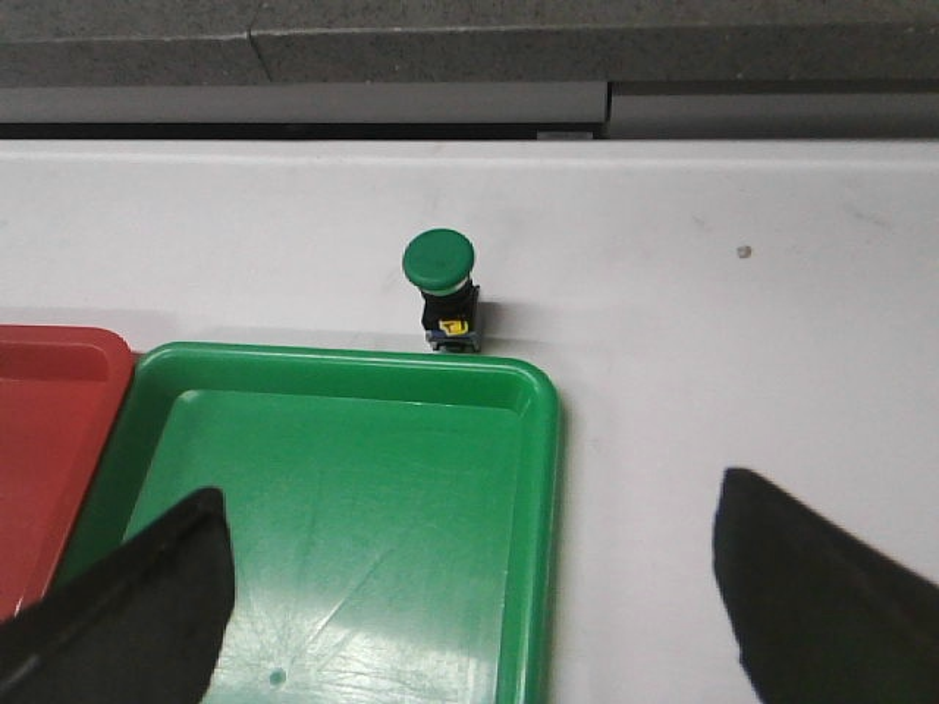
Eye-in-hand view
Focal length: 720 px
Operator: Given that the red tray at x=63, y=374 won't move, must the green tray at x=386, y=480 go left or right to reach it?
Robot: left
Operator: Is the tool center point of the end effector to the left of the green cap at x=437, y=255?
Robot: no
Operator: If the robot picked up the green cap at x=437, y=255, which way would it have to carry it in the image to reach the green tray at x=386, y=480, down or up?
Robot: down
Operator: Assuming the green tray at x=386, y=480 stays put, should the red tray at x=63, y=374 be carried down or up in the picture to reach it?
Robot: down
